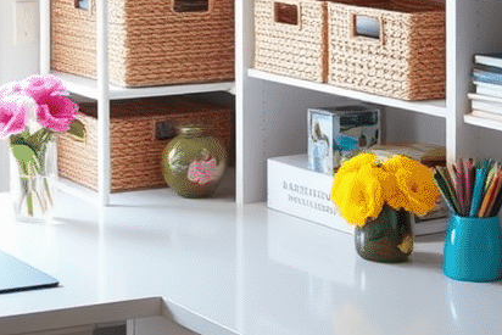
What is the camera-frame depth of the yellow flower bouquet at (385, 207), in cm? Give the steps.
Opposite edges: (373, 152), (373, 261)
Real span across the view ~ 20.2 cm
Span in the image = 261 - 152 = 109 px
Focal length ~ 1660 px
Depth = focal length * real span / span in the image = 1660 * 20.2 / 109 = 307.6 cm
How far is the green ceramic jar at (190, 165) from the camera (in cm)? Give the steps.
Opposite edges: (193, 125), (193, 197)
Real span across the view ~ 16.3 cm
Span in the image = 197 - 125 = 72 px
Depth = focal length * real span / span in the image = 1660 * 16.3 / 72 = 375.8 cm
